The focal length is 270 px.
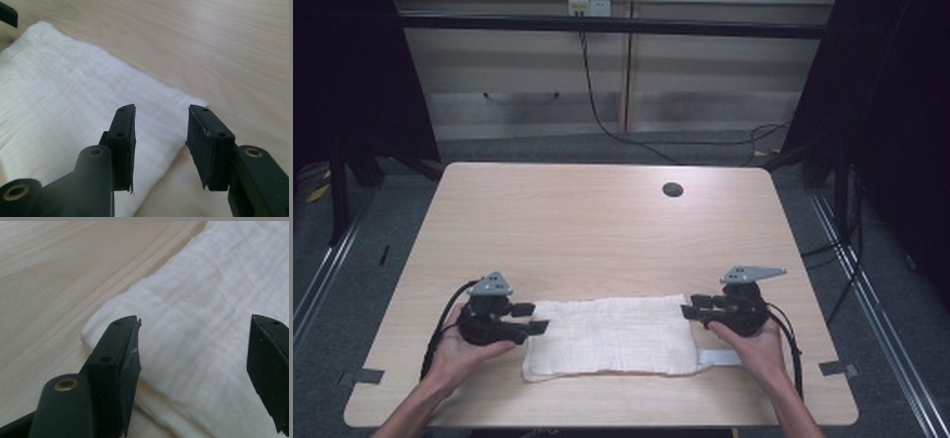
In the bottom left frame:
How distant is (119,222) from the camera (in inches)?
7.17

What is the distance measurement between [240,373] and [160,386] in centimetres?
4.4

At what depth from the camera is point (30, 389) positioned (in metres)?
0.125

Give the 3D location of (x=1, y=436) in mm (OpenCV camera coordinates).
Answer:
(-32, 24, 65)

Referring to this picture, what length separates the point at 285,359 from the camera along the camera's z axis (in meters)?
0.070

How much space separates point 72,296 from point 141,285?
3.8 cm

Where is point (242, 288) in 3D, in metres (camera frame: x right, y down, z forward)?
(0.062, -0.026, 0.165)

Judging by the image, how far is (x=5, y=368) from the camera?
12.8cm

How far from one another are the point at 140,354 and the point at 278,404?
2.80 inches

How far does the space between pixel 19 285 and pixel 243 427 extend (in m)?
0.136

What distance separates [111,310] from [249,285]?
0.091m

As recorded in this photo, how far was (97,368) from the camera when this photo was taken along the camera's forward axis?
2.86 inches

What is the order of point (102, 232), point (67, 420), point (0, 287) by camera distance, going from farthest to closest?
point (102, 232) → point (0, 287) → point (67, 420)

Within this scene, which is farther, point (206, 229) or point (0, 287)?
point (206, 229)

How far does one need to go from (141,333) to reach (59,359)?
4.1 centimetres

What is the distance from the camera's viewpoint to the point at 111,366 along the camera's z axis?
71 millimetres

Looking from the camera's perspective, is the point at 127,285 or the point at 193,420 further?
the point at 127,285

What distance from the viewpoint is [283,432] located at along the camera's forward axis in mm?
72

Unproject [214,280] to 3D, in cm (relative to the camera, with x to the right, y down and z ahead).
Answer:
(4.3, -3.0, 16.1)

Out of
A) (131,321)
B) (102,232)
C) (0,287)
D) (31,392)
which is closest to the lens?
(131,321)

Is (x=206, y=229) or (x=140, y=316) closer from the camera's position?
(x=140, y=316)

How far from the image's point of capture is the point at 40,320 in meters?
0.142

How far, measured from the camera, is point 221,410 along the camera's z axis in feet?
0.426
